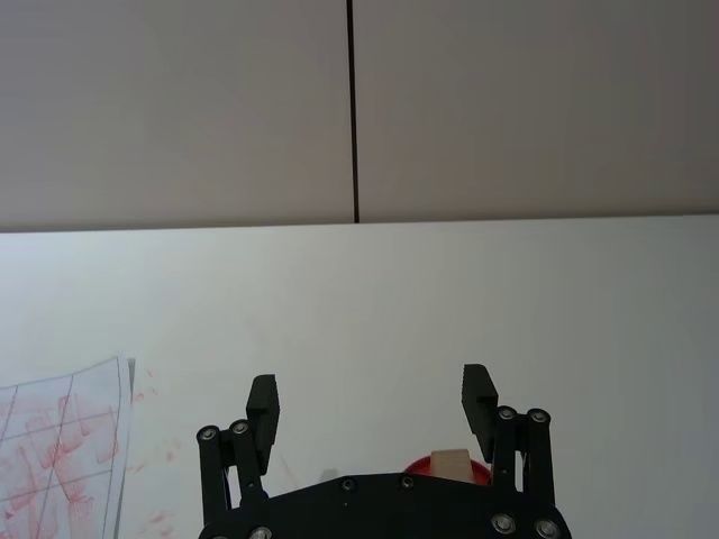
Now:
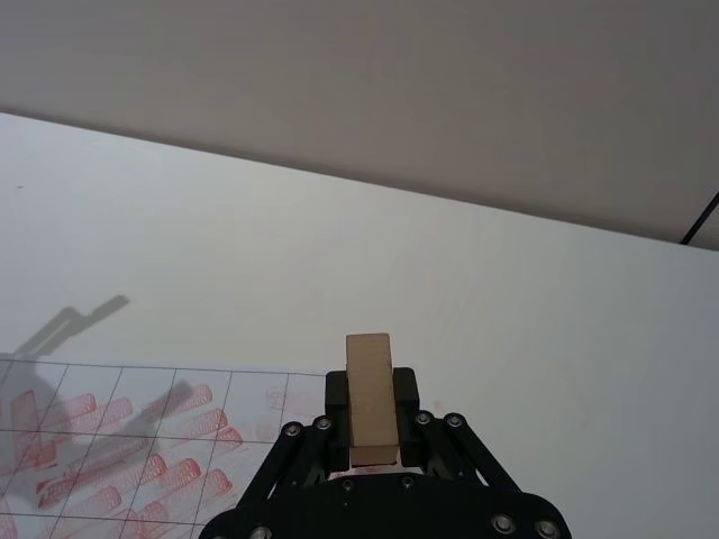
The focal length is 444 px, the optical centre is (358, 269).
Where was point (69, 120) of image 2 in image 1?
out of view
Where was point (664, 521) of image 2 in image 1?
[315, 402]
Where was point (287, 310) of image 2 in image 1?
[25, 340]
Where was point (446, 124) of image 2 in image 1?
[150, 170]
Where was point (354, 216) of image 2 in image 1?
[95, 257]
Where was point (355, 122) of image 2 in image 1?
[81, 183]
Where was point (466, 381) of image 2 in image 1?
[178, 352]
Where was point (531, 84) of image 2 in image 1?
[194, 131]
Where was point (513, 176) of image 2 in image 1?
[218, 201]
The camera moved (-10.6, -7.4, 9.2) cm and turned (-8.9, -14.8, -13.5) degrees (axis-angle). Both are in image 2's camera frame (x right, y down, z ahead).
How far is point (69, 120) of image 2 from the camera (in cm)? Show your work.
Same point in image 1: out of view, so can't triangulate
Estimated depth ≈ 42.1 cm
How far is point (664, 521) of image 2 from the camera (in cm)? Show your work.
Same point in image 1: (315, 402)
Lens distortion: small
Without the rotation = (315, 402) rotated by (8.9, 14.8, 13.5) degrees = (408, 330)
Parallax in x = 408 - 664 = -256 px
Pixels from centre = 408 - 358 = 50 px
Depth = (focal length * move right - pixels from centre * move ahead) / parallax = (444 * (-10.6) - 50 * 9.2) / (-256) = (-4706.4 - 460) / (-256) = -5166.4 / (-256) = 20.2 cm
